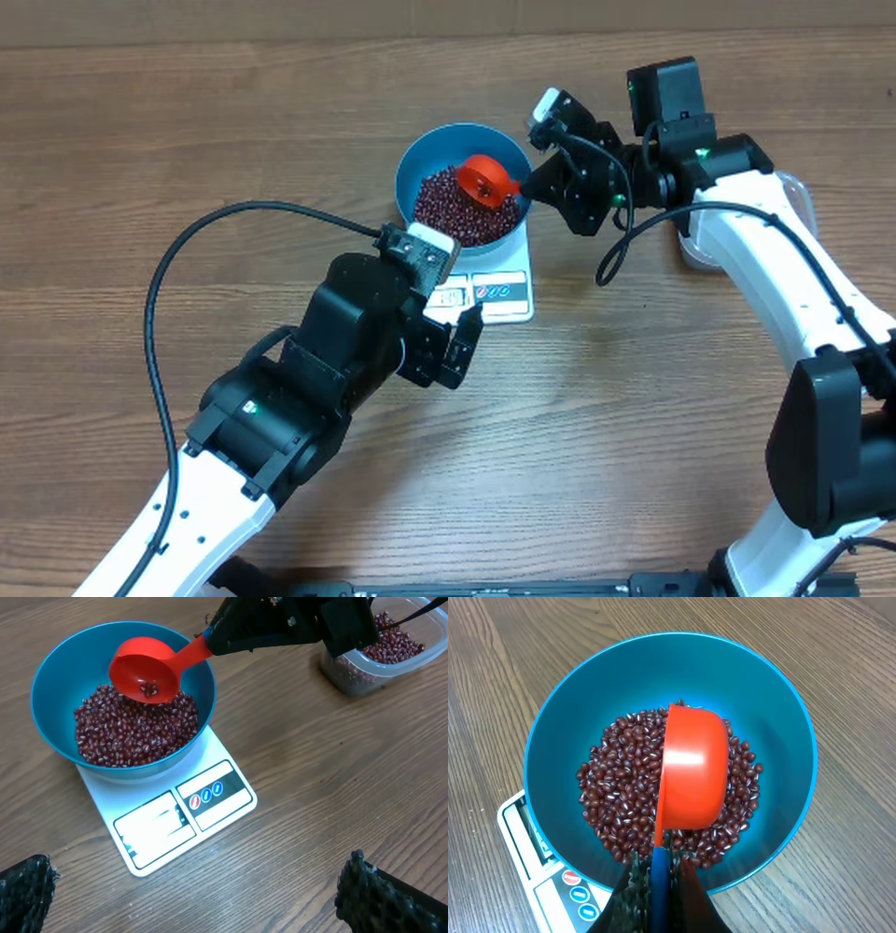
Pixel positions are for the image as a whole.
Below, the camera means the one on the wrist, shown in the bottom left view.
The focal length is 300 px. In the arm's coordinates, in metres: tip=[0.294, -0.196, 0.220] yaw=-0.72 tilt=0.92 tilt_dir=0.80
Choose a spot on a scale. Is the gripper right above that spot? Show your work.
Scale: at (172, 821)
Spot straight below the gripper: (185, 902)
Gap right in the picture ≈ -0.016 m
Gap up in the picture ≈ 0.075 m
Picture right, in the arm's axes = (cos(yaw), sin(yaw)) = (cos(-0.72), sin(-0.72)) = (0.752, -0.659)
Picture up, in the arm's axes = (-sin(yaw), cos(yaw)) = (0.659, 0.752)
Move = gap right × picture right + gap up × picture up = -0.016 × (0.752, -0.659) + 0.075 × (0.659, 0.752) = (0.037, 0.067) m
Goal = tip + move = (0.294, -0.196) + (0.037, 0.067) = (0.331, -0.129) m
Length of the move = √(0.037² + 0.067²) = 0.077 m
Lined up (within 0.02 m)? 0.077 ≥ 0.02, so no
